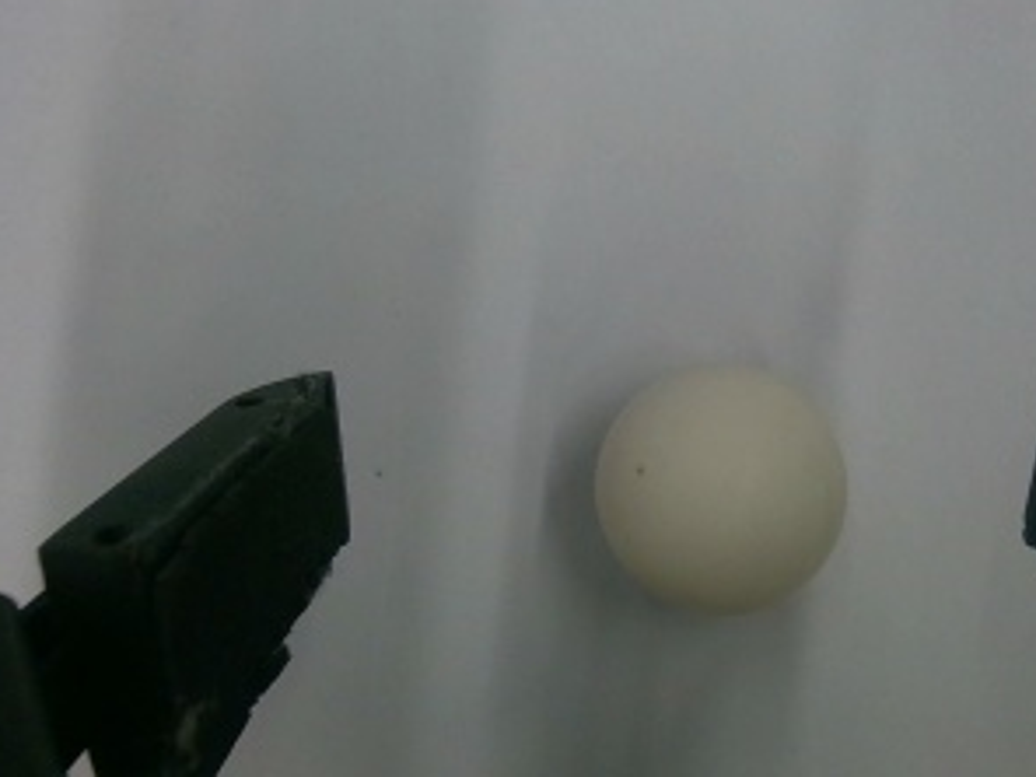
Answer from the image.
The distance between the lens and the small off-white ball is 10.9 cm.
Measured across, the small off-white ball comes to 3.8 cm.
